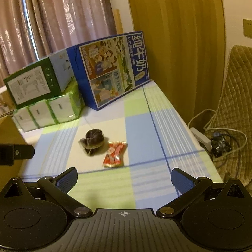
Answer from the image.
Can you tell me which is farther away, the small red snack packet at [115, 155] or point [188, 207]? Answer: the small red snack packet at [115, 155]
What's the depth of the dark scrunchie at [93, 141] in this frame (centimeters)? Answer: approx. 32.0cm
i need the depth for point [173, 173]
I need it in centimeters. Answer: approx. 11.8cm
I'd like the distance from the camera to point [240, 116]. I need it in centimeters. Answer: approx. 54.9cm
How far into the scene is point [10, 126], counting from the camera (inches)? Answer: approx. 12.7in
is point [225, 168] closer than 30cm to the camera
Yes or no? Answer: no
